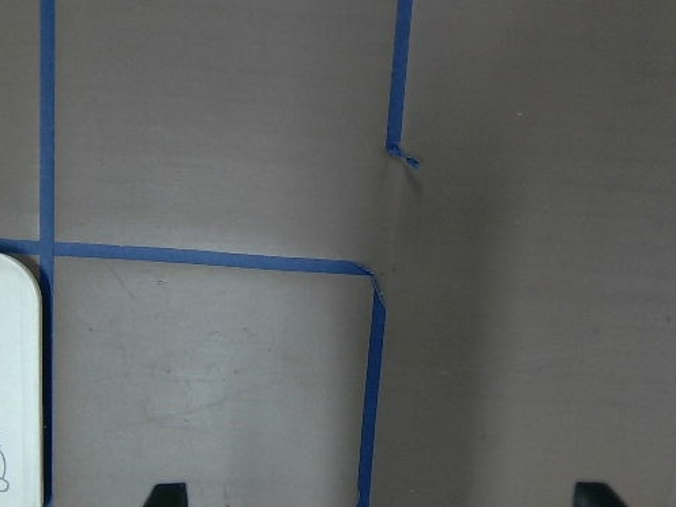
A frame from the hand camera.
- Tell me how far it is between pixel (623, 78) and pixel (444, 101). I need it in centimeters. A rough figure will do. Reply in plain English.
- Around 12 centimetres, point to point.
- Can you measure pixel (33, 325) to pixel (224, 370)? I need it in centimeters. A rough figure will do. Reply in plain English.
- My estimate is 14 centimetres.
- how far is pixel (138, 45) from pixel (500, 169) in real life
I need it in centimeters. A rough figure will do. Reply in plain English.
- ~26 centimetres
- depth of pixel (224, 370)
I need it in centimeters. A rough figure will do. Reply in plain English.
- It's 47 centimetres away.
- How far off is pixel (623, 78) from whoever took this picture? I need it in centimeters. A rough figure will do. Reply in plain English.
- It's roughly 44 centimetres from the lens.
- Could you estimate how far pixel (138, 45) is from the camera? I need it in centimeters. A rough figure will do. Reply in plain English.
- About 43 centimetres.
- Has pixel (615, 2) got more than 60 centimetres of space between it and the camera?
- No
